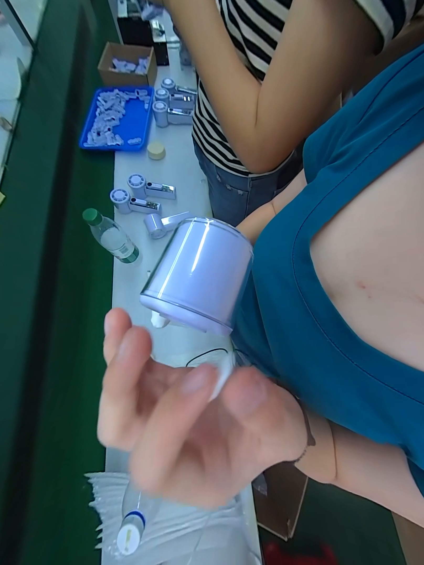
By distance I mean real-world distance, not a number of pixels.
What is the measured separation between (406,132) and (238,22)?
29.4 cm

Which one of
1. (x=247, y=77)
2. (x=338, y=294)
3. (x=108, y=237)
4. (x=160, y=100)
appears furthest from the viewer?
(x=160, y=100)

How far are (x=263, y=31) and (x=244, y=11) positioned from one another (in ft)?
0.11

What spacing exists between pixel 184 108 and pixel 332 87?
756 millimetres

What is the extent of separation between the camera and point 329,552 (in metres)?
1.10

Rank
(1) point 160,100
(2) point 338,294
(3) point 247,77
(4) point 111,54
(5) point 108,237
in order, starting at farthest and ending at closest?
(4) point 111,54 → (1) point 160,100 → (5) point 108,237 → (3) point 247,77 → (2) point 338,294

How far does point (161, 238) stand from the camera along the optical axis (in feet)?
1.97

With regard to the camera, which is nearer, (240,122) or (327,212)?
(327,212)

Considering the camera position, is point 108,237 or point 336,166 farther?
point 108,237

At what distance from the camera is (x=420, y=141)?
12.4 cm

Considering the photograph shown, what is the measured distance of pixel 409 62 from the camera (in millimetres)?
127

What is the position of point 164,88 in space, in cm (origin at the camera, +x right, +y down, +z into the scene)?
(-19.0, -78.1, 73.5)

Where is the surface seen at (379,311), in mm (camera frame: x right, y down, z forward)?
(120, 21, 131)

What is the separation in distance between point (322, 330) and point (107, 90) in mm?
1188

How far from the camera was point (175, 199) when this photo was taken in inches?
25.44

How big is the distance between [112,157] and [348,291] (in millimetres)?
914

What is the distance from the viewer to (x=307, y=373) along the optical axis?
160 millimetres

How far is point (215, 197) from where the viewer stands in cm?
54.1

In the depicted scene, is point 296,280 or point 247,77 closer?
point 296,280

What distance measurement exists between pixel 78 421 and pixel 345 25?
158.1 centimetres

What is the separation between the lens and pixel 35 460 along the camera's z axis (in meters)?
0.82

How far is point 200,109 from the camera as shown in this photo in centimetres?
39.7

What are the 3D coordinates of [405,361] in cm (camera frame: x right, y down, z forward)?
(12.1, 5.0, 11.5)
